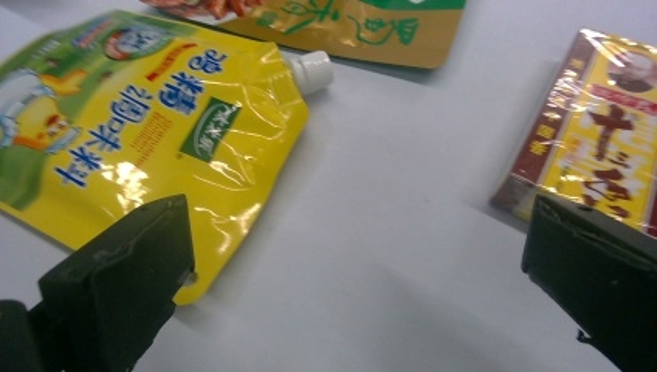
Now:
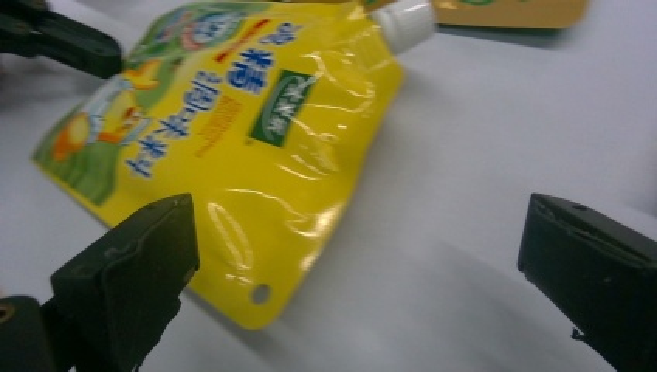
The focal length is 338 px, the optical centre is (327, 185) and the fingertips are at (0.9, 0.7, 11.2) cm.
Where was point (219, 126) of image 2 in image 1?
[151, 140]
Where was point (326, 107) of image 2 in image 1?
[248, 134]
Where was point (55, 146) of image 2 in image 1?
out of view
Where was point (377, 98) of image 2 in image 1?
[289, 128]
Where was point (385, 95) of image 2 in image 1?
[295, 126]
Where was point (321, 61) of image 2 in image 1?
[244, 94]
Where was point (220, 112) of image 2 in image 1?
[152, 126]
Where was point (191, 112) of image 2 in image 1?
[119, 122]
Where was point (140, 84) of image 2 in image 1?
[61, 90]
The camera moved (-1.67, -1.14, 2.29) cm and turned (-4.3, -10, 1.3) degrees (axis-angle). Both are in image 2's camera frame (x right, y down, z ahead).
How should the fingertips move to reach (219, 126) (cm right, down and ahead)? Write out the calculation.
Match in image 1: (151, 140)
Lens distortion: too large to triangulate
Estimated depth: about 15.1 cm
Right of the camera = (x - centre x) * depth / focal length = (219 - 327) * 15.1 / 338 = -4.8 cm
Down from the camera = (y - centre y) * depth / focal length = (126 - 185) * 15.1 / 338 = -2.6 cm
From the fingertips = (right, down, depth) - fingertips = (-4.8, -2.6, 15.1) - (0.9, 0.7, 11.2) = (-5.7, -3.3, 3.9) cm
Would closing now pinch that exact spot? no
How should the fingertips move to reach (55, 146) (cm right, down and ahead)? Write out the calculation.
Match in image 1: out of view, so can't triangulate
Estimated depth: about 18.0 cm
Right of the camera: about -14.7 cm
Down from the camera: about -2.1 cm
From the fingertips = (right, down, depth) - fingertips = (-14.7, -2.1, 18.0) - (0.9, 0.7, 11.2) = (-15.6, -2.8, 6.8) cm
Would closing now pinch that exact spot? no
